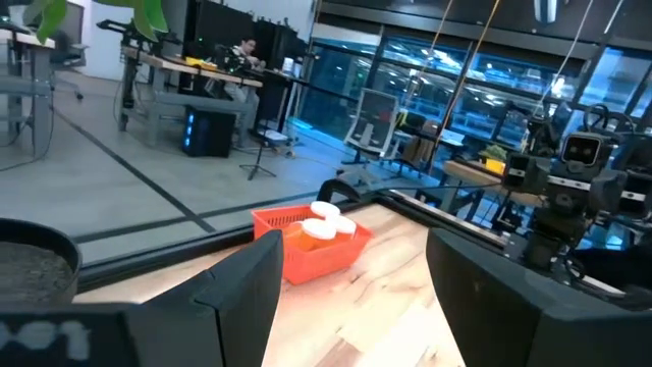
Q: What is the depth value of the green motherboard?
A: green motherboard not visible
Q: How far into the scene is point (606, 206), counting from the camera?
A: 45 cm
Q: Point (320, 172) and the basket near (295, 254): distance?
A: 351 cm
